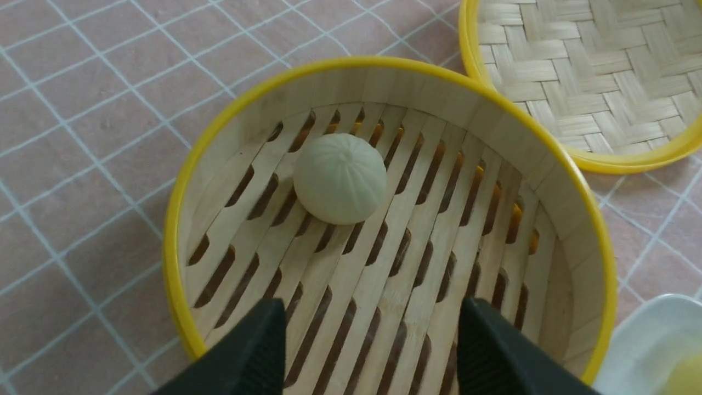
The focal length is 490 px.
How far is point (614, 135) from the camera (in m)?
0.36
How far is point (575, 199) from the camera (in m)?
0.27
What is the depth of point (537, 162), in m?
0.28
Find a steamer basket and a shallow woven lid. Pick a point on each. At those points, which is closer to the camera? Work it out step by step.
Steamer basket: pixel (384, 83), depth ≈ 28.6 cm
Shallow woven lid: pixel (592, 72), depth ≈ 37.5 cm
Compare the depths: 28.6 < 37.5
Answer: steamer basket
